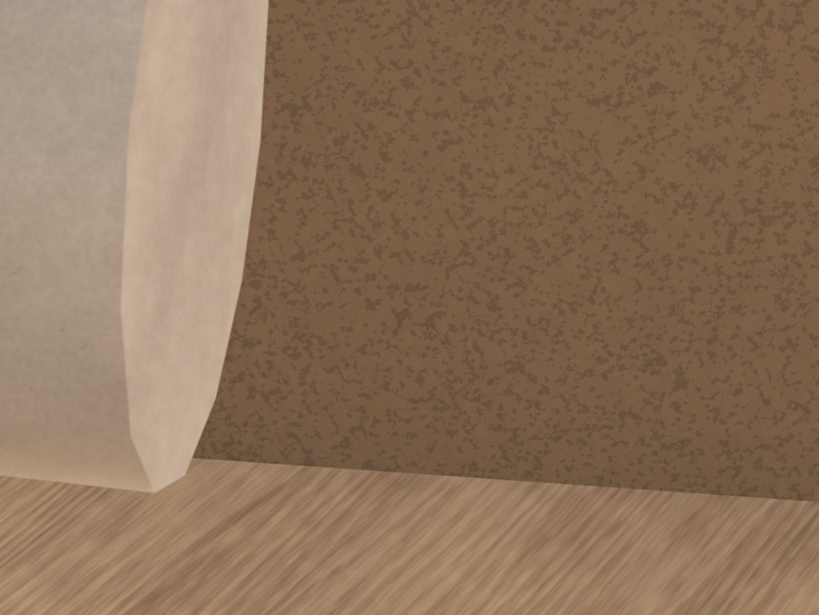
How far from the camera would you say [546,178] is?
769 millimetres

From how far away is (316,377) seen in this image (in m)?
0.803

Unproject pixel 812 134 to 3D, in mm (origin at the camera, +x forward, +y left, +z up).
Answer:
(758, -111, 48)

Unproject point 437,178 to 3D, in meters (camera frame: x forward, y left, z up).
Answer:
(0.771, -0.008, 0.036)

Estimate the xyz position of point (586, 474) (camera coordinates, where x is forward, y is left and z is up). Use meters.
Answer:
(0.813, -0.052, -0.049)

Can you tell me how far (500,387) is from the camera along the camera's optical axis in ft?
2.629

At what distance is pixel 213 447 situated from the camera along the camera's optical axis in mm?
817

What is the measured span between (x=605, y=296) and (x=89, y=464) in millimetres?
408

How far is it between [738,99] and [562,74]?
4.9 cm

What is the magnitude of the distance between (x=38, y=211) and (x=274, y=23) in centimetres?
39.8

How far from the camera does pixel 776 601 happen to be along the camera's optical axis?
76.6cm

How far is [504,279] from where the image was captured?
2.574ft

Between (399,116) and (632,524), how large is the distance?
0.138 m

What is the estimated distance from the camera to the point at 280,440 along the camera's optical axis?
814mm

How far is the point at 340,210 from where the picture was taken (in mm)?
777

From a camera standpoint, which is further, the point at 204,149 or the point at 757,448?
the point at 757,448

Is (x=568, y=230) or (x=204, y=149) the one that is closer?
(x=204, y=149)

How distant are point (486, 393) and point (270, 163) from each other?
0.095m

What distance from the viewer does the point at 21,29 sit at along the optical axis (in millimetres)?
358

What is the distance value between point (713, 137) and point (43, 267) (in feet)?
1.384
